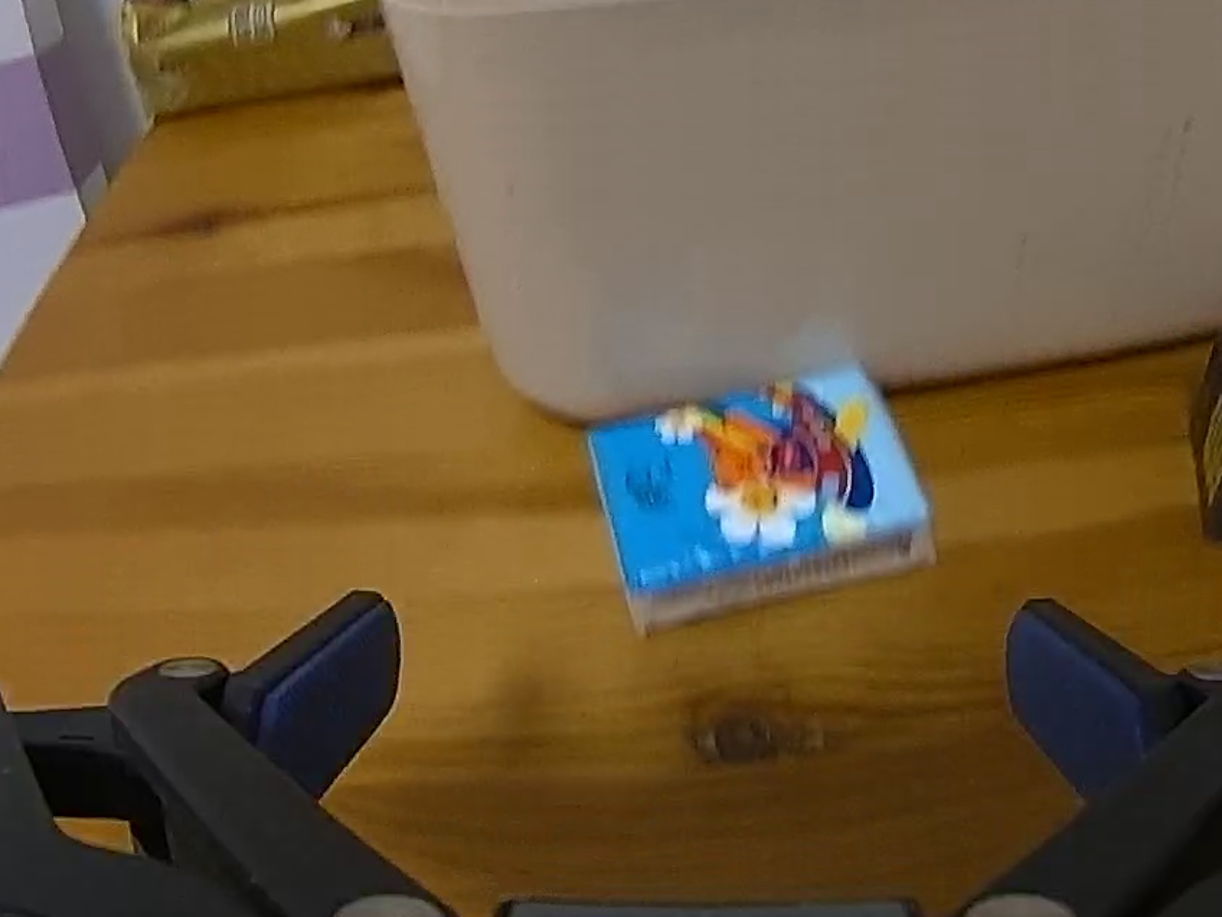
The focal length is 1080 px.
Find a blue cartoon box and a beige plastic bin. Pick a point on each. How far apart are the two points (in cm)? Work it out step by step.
Blue cartoon box: at (758, 488), depth: about 22.4 cm
Beige plastic bin: at (934, 88), depth: about 20.0 cm
Offset across the image: about 8.6 cm
Depth offset = 22.4 - 20.0 = 2.4 cm
Total distance = sqrt(offset across the image^2 + depth offset^2) = sqrt(8.6^2 + 2.4^2) = 8.9 cm
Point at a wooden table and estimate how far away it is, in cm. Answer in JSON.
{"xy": [271, 394], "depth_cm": 29.3}
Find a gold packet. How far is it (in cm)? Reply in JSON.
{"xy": [251, 19], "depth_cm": 42.1}
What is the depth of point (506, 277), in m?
0.23
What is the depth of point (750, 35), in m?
0.19
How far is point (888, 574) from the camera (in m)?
0.23
